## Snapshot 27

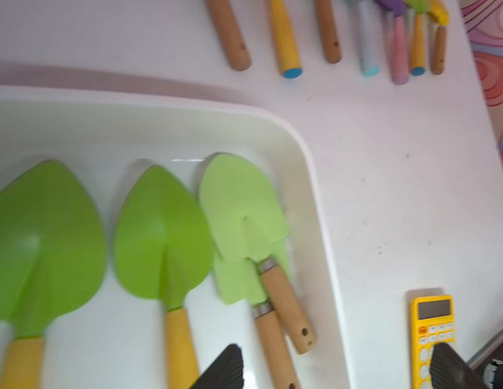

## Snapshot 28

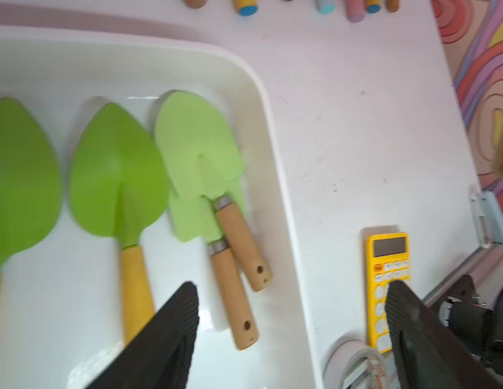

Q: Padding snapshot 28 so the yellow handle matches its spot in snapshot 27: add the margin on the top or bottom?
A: Top.
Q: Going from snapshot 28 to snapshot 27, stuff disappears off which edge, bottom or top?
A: Bottom.
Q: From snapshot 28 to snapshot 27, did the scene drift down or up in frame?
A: Down.
